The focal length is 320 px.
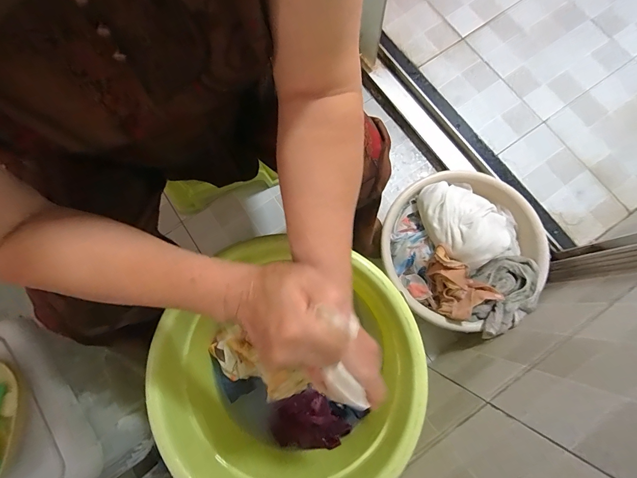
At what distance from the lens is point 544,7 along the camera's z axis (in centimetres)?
89.4

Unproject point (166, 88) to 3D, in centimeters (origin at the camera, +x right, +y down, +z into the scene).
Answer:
(-12.4, -12.2, 26.3)

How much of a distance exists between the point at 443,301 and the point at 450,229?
141 mm

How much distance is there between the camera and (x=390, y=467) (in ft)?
1.291

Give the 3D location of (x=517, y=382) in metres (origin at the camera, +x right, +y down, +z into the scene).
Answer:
(0.261, 0.189, 0.425)

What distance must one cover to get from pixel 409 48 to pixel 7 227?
3.070 feet

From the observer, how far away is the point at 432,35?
86.7 cm

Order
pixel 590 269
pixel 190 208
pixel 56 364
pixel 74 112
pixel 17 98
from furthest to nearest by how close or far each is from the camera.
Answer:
1. pixel 190 208
2. pixel 590 269
3. pixel 56 364
4. pixel 74 112
5. pixel 17 98

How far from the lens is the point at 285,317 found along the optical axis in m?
0.241

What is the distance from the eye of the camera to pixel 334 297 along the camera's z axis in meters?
0.249

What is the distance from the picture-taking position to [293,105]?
29.1cm

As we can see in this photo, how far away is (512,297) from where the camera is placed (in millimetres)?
595

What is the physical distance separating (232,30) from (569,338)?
547mm

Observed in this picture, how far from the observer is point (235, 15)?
22.4 centimetres

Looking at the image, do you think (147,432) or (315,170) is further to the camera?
(147,432)

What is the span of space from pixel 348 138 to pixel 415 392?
1.041 feet

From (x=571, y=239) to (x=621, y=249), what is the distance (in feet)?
0.589

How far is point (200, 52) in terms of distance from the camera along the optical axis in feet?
0.806

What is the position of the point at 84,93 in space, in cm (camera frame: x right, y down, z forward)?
(-17.1, -10.7, 23.8)

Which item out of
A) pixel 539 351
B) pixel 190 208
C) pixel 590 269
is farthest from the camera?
pixel 190 208

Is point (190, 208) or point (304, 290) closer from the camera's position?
point (304, 290)

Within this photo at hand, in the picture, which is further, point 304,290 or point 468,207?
point 468,207

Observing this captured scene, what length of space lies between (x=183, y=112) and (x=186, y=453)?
416 mm
